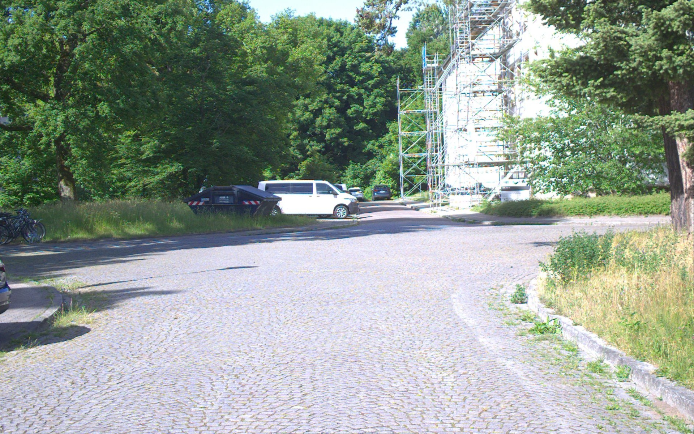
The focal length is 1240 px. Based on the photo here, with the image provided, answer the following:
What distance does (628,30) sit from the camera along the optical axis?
65.3 feet

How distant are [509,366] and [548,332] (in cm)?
251

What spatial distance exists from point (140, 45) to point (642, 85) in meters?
44.1

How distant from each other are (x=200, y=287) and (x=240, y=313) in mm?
4104

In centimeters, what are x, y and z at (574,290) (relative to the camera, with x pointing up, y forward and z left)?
(-99, 1596, -297)

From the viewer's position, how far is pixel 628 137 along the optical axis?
4744 centimetres

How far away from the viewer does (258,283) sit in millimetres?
20452

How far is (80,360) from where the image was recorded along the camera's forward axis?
40.5 ft

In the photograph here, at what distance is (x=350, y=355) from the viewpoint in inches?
459

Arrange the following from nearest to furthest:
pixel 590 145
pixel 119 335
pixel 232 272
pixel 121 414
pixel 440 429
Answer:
pixel 440 429, pixel 121 414, pixel 119 335, pixel 232 272, pixel 590 145

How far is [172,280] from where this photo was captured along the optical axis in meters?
22.1

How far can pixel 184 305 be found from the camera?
17.7 metres

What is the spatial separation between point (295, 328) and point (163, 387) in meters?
4.30

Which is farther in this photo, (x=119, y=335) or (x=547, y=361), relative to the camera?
(x=119, y=335)

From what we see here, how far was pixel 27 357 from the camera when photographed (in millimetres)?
13306

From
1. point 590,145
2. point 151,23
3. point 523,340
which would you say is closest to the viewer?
point 523,340

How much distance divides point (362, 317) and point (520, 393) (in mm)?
5843

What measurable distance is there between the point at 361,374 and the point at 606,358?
2481 mm

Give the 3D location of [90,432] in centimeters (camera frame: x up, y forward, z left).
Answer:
(-146, 832, 171)

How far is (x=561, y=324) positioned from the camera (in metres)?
13.7

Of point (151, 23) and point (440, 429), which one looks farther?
point (151, 23)

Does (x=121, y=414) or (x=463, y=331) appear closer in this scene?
(x=121, y=414)

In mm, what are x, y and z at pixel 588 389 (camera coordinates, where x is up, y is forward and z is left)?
(-1373, 9691, -1908)
